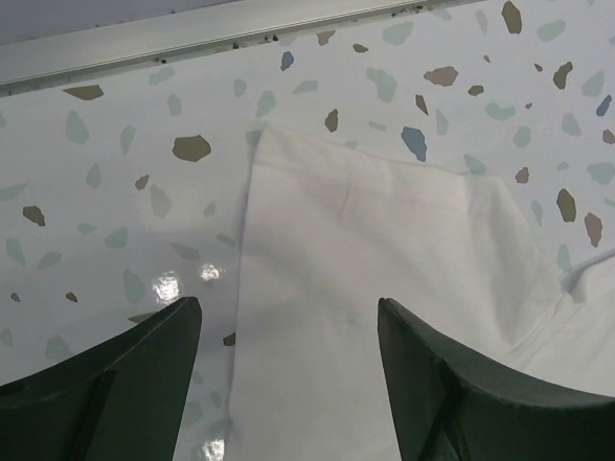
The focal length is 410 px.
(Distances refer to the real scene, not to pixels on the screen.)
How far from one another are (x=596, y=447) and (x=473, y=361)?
4.5 cm

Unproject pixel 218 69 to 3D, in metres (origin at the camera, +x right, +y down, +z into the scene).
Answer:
(-0.048, -0.086, 0.218)

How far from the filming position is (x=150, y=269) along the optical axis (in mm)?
206

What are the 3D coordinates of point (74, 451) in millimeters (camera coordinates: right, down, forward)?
(-39, 37, 68)

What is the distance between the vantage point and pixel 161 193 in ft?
0.69

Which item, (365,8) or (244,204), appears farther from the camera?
(365,8)

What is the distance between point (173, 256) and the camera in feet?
0.68

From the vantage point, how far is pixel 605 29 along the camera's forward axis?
0.847 feet

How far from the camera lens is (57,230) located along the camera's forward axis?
0.657 ft

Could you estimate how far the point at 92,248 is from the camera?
0.20m

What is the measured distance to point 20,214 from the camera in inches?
7.80

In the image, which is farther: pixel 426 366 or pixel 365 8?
pixel 365 8

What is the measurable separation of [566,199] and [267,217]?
0.18 meters

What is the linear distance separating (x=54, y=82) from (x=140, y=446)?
0.20 m

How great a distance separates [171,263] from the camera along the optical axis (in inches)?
8.17

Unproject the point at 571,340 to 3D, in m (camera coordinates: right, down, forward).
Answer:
(0.159, 0.066, 0.240)

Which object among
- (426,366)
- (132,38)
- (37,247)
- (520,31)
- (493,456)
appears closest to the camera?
(493,456)

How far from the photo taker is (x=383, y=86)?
232 millimetres

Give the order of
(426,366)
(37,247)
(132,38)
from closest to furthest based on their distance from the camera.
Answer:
(426,366), (37,247), (132,38)

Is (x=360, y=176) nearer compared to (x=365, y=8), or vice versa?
(x=360, y=176)

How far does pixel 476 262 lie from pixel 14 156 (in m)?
0.25

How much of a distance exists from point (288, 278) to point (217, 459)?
3.89 inches

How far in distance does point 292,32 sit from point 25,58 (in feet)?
0.47
